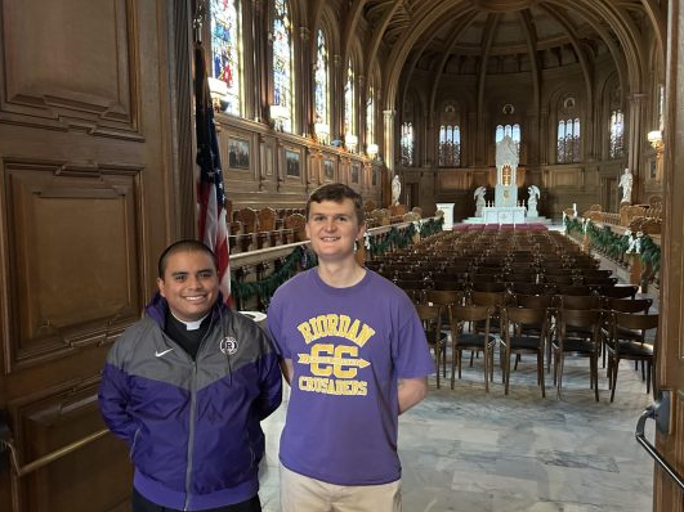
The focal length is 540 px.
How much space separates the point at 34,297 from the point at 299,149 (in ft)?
48.0

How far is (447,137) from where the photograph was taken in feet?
104

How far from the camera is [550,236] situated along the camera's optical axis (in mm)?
15833

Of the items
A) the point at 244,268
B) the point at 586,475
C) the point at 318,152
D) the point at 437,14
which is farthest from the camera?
the point at 437,14

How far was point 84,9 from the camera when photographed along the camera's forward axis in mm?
1982

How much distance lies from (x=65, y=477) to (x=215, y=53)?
1101 cm

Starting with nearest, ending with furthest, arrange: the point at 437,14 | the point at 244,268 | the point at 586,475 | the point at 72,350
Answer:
the point at 72,350 < the point at 586,475 < the point at 244,268 < the point at 437,14

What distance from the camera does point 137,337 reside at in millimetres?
1624

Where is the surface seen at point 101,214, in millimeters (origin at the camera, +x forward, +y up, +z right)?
(2091, 165, -945)

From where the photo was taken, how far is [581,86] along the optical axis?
29272 millimetres

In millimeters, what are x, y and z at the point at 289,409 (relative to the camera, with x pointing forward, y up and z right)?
(1829, -522, -180)

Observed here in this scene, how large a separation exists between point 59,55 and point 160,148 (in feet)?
1.92

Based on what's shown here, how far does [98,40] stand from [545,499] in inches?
127

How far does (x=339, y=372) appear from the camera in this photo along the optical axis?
66.8 inches

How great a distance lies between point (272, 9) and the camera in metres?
13.8

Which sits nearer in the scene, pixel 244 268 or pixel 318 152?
pixel 244 268

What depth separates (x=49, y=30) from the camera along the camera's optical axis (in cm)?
184

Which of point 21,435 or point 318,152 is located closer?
point 21,435

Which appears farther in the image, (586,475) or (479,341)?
(479,341)

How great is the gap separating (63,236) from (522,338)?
4.52 meters

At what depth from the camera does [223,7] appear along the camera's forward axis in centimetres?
1192

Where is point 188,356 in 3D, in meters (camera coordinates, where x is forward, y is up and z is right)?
(1.60, -0.30, -0.46)

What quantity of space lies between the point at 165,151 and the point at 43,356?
40.2 inches
